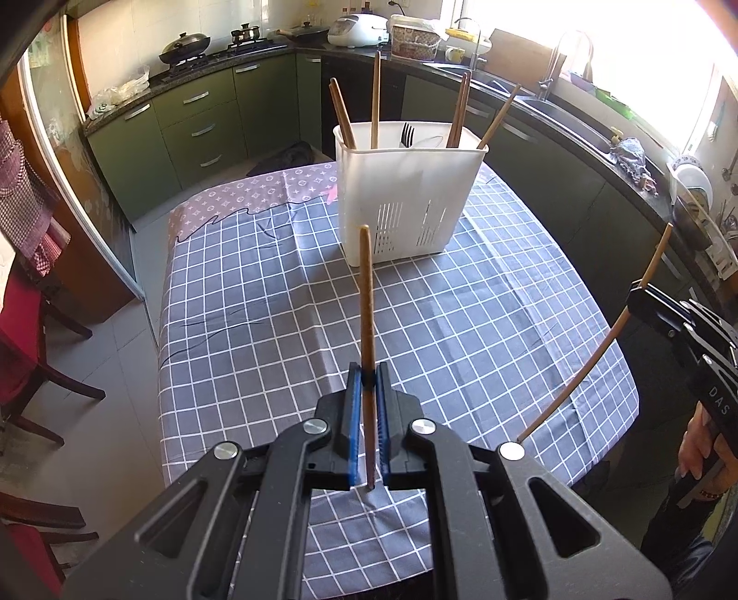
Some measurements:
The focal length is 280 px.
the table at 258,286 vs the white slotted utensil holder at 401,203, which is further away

the table

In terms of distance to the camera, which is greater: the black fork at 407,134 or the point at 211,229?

the point at 211,229

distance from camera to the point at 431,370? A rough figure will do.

around 11 inches

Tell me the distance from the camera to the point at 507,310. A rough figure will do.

around 13 inches

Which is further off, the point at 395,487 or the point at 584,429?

the point at 584,429

